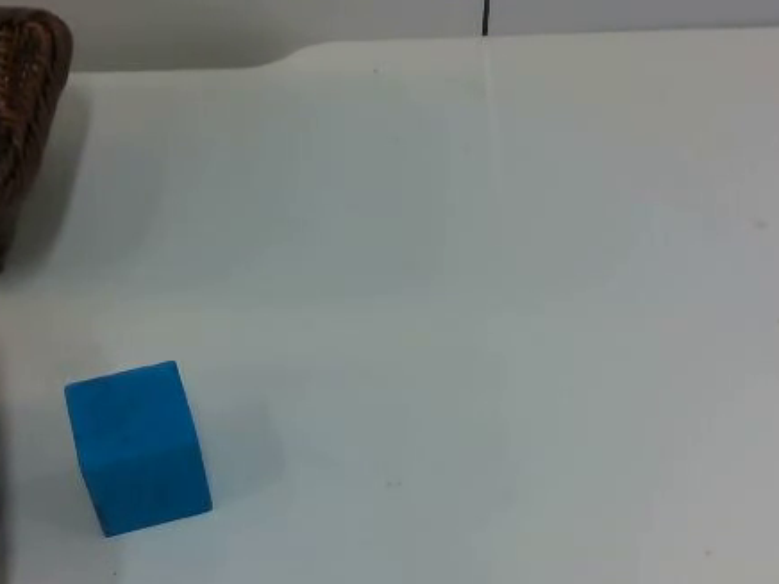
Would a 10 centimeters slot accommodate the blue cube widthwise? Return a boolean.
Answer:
True
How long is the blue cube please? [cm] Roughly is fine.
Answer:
7
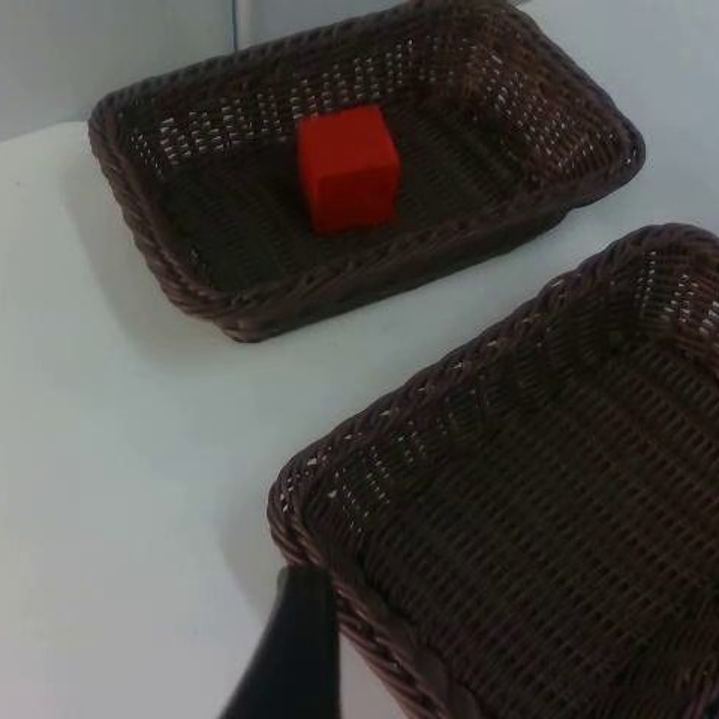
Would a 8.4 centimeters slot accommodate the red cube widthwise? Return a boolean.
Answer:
True
